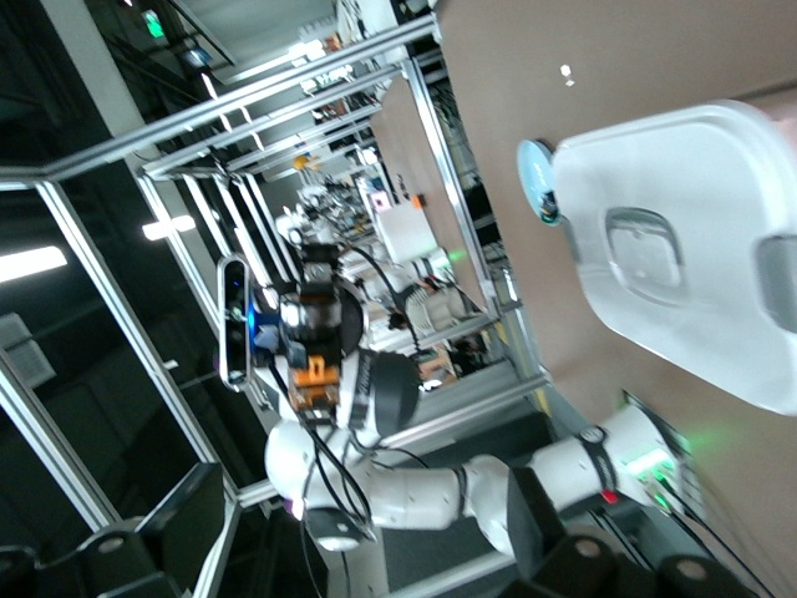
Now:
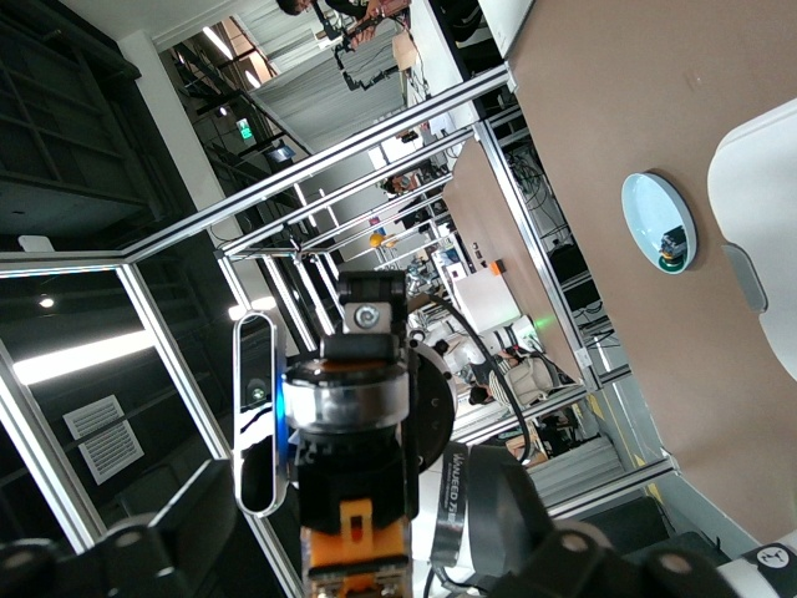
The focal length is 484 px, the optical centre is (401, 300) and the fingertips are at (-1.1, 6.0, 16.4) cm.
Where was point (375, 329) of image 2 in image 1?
[324, 280]
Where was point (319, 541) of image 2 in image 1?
[299, 374]
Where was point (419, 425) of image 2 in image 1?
[345, 328]
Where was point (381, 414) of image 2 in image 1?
[329, 321]
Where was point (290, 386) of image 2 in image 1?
[285, 307]
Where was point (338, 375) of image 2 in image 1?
[306, 301]
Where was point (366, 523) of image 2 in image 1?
[321, 367]
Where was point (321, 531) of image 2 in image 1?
[300, 370]
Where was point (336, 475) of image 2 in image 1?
[307, 346]
